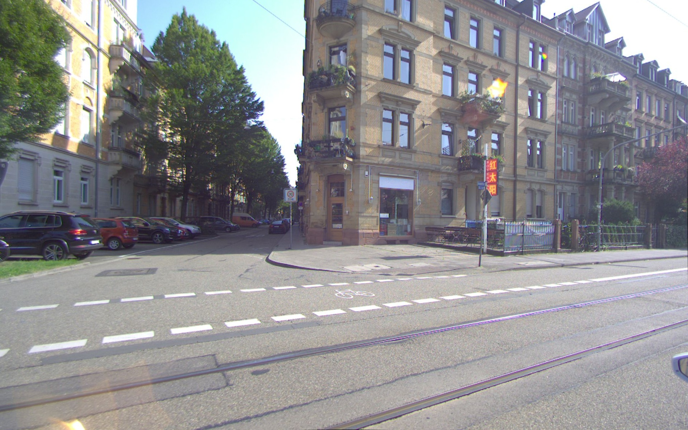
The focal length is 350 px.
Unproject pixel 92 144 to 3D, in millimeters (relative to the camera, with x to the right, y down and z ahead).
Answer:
(-17679, -4890, 24564)

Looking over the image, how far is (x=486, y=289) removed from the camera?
7668 millimetres

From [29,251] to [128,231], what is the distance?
563cm

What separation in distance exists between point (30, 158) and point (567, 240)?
29.0 meters

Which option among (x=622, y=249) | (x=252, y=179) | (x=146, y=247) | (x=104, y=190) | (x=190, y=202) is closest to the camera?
(x=146, y=247)

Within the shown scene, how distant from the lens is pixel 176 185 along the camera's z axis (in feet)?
104

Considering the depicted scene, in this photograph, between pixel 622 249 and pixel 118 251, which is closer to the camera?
pixel 118 251

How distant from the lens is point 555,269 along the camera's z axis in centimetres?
1142

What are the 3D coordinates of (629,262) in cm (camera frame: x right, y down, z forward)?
(1120, 170, 1396)

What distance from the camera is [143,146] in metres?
32.5

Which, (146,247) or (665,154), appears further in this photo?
(665,154)

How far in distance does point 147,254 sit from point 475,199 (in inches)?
767

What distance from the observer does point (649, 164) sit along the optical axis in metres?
31.0

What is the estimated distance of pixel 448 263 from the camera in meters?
12.3

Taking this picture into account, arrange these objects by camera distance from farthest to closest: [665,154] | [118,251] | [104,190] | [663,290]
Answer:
[665,154] → [104,190] → [118,251] → [663,290]

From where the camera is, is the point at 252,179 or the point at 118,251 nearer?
the point at 118,251

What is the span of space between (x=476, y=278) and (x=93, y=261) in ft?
40.2

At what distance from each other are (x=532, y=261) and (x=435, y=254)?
139 inches

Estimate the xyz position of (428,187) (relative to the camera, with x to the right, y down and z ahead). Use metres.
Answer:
(4.97, -1.74, 21.53)

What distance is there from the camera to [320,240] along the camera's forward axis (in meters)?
19.6

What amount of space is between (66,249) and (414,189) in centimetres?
1628

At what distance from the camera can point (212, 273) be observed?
9322 millimetres

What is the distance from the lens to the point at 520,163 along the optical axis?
25.8 m
